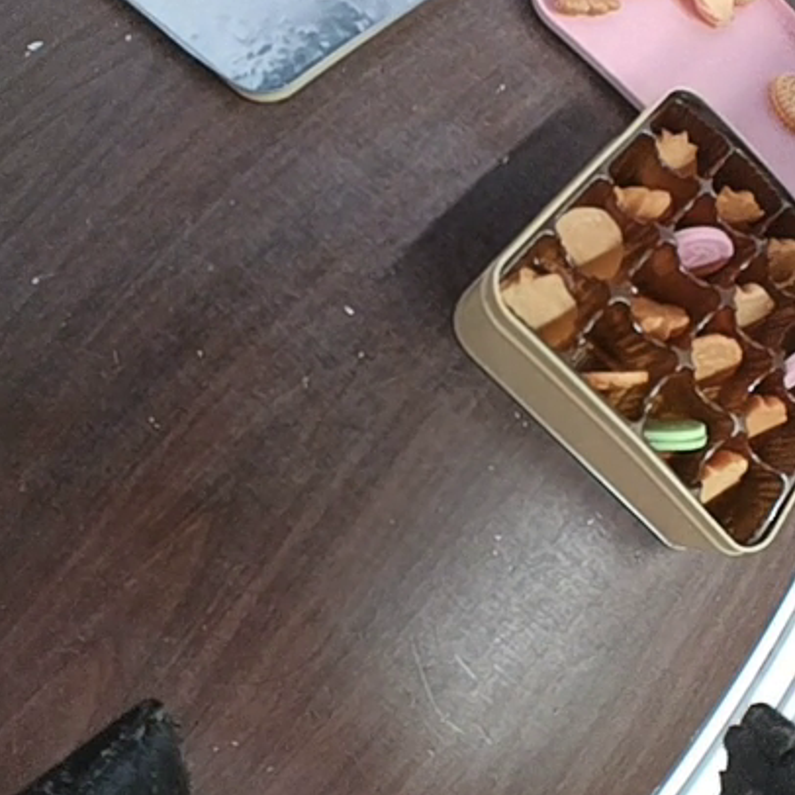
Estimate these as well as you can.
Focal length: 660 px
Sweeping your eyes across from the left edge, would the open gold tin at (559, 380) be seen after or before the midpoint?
after
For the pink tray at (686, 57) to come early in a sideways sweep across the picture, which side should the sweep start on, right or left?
right
